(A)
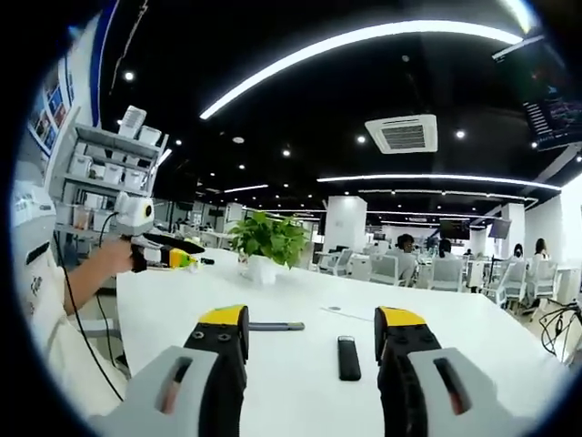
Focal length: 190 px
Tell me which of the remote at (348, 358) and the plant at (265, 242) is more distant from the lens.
The plant
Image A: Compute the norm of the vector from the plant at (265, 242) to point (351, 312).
0.45 meters
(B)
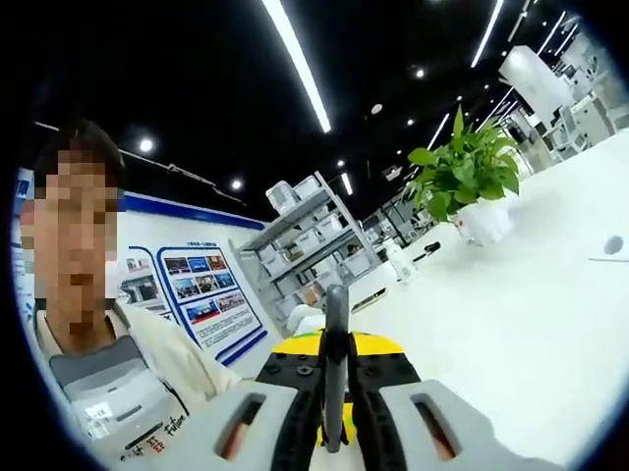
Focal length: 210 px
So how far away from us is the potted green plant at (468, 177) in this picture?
0.34 meters
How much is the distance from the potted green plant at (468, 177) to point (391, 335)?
0.37 meters
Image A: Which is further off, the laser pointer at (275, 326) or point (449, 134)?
Point (449, 134)
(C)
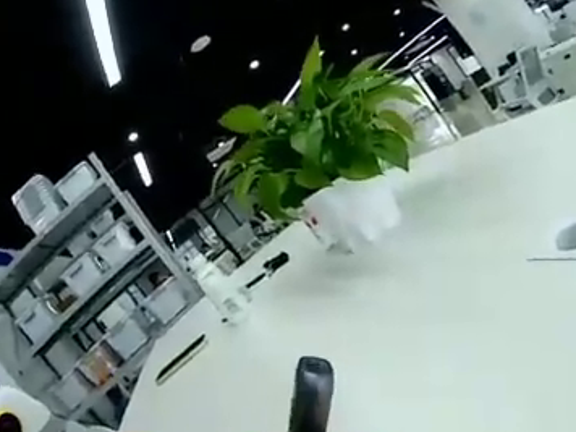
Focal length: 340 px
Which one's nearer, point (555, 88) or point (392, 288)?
Point (392, 288)
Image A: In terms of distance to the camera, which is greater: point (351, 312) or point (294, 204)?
Point (294, 204)
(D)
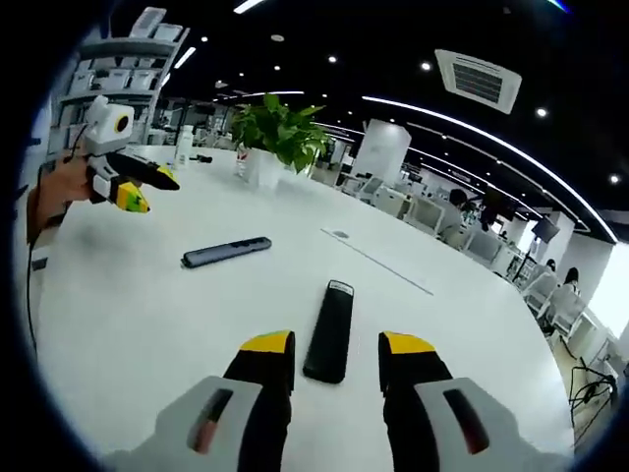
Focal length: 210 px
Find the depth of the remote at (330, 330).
0.20 meters
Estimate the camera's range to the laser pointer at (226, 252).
0.26 meters
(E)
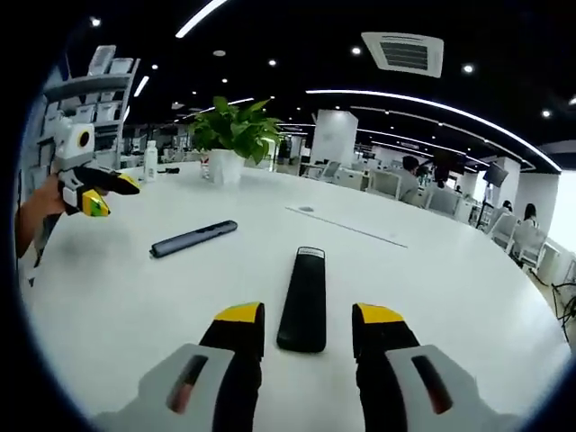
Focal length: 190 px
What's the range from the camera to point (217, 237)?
0.27 meters
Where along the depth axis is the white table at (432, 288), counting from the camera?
0.21 meters
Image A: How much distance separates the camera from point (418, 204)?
5.22 meters
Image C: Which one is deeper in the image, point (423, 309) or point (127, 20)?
Point (127, 20)
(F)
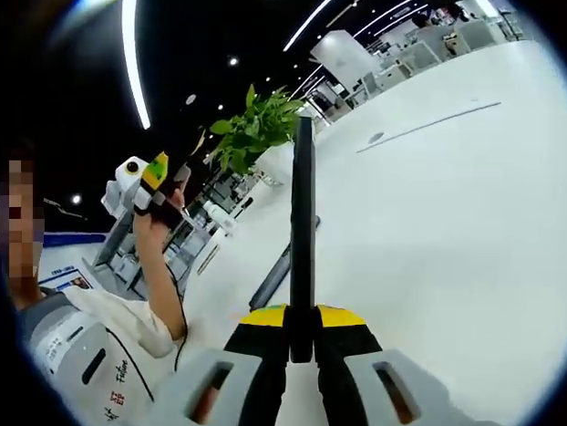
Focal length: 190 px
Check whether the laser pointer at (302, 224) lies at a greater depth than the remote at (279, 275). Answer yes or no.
No
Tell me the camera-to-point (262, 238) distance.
0.42 meters
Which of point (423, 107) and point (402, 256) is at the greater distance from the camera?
Point (423, 107)
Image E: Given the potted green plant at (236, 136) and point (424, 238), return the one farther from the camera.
The potted green plant at (236, 136)
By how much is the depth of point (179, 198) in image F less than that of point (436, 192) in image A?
4.36 meters
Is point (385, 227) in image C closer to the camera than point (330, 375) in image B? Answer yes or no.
No
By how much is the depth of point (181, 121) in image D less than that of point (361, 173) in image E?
1.44 meters
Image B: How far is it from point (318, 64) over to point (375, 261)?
2.51 meters
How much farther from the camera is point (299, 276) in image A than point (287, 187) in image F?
0.51 meters
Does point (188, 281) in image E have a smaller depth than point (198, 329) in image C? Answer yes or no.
Yes
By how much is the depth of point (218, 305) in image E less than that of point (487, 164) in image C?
0.40 meters
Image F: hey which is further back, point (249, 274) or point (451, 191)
Point (249, 274)
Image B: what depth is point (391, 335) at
0.40 meters
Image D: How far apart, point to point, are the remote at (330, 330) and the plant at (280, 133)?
0.55 meters
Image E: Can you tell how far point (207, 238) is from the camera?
0.25 meters
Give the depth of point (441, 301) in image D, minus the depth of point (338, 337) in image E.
0.22 meters
